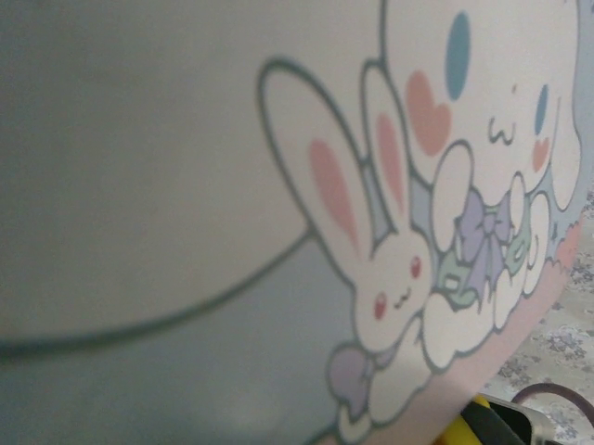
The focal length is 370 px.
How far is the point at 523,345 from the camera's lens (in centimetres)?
56.9

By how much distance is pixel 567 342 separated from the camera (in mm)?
546

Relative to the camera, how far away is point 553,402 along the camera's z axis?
541 millimetres

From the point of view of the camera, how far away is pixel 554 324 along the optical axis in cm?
55.7
